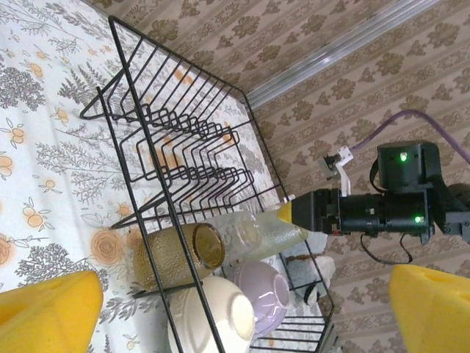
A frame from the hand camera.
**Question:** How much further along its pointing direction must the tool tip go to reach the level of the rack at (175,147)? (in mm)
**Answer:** 406 millimeters

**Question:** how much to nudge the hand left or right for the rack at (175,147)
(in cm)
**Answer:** Left: 11.3 centimeters

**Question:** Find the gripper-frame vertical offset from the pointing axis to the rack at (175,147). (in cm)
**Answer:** Down: 10.1 centimeters

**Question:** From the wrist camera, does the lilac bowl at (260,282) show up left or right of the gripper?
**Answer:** Right

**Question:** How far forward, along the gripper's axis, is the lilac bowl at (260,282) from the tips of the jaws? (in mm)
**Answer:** 233 millimeters

